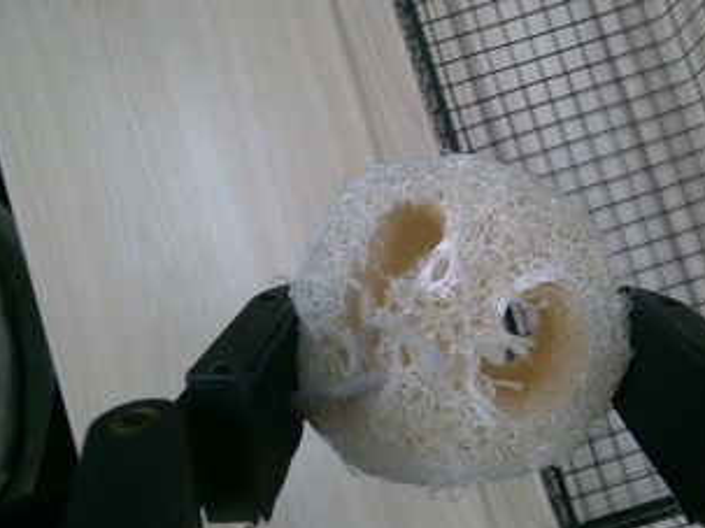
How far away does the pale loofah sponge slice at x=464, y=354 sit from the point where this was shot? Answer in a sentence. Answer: The pale loofah sponge slice at x=464, y=354 lies at roughly 7.3 cm from the camera.
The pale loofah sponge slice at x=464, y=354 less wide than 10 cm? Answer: yes
